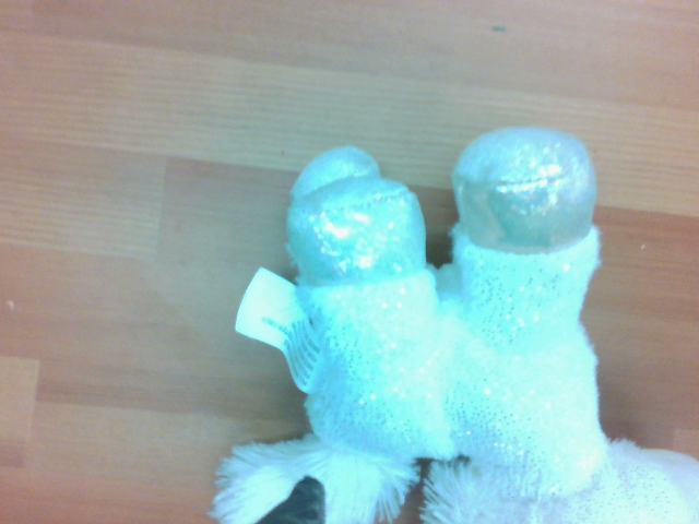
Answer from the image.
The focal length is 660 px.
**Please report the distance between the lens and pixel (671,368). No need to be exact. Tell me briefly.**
251 millimetres.

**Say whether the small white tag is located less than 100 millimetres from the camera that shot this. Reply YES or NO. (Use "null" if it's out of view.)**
NO.

